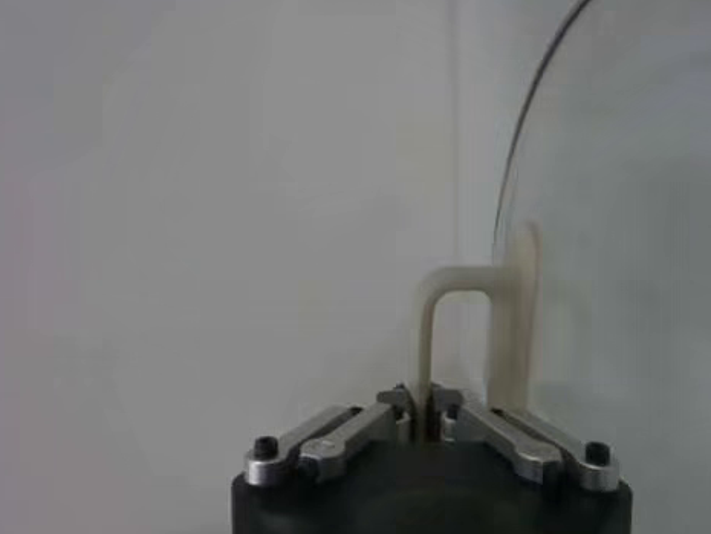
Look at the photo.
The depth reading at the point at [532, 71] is three hundred sixty-one millimetres.
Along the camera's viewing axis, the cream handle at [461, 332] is five hundred eighty-seven millimetres out.
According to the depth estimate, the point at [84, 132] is five hundred ten millimetres from the camera.
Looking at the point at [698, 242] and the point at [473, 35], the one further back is the point at [473, 35].
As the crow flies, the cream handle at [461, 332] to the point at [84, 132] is four hundred forty-six millimetres.
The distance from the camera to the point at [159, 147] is five hundred nineteen millimetres.
